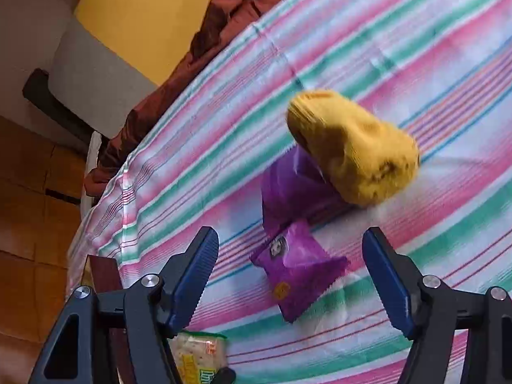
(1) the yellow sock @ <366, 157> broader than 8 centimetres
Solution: No
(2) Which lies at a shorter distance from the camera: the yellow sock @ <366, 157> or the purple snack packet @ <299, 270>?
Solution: The yellow sock
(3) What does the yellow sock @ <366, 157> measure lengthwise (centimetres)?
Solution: Approximately 7.9 centimetres
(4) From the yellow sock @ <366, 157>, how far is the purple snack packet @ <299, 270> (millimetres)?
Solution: Approximately 79 millimetres
